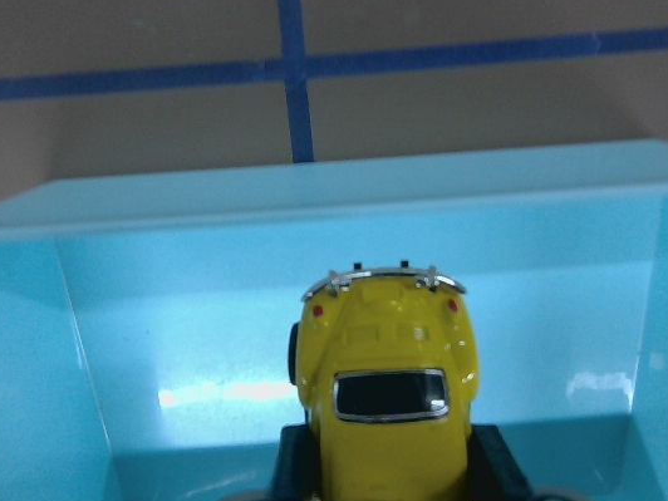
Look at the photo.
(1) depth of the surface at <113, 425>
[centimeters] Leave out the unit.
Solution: 31
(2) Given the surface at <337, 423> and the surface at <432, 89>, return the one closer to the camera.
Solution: surface at <337, 423>
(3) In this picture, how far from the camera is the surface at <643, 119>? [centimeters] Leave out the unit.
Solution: 27
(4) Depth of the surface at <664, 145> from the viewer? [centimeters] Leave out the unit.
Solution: 26
